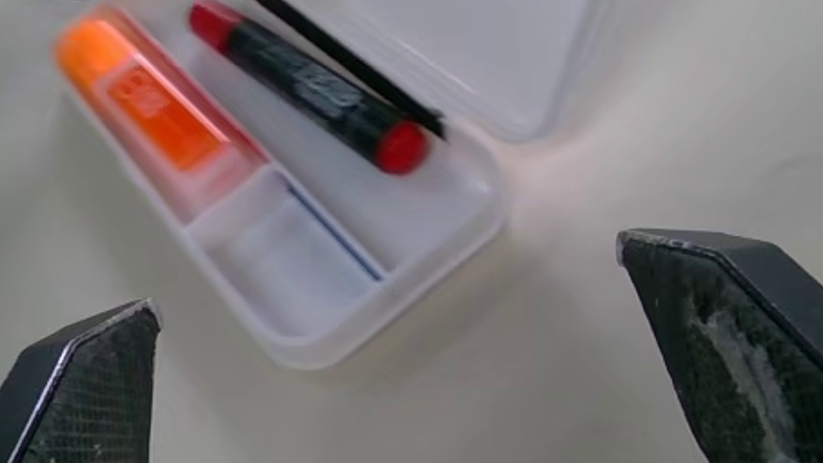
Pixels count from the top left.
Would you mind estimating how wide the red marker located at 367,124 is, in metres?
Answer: 0.017 m
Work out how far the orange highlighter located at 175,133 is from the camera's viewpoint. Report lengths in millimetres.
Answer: 251 mm
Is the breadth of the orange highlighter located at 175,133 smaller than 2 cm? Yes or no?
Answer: no
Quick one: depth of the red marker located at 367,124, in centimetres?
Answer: 22.8 cm
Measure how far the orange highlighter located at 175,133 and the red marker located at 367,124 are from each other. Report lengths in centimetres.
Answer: 7.0 cm
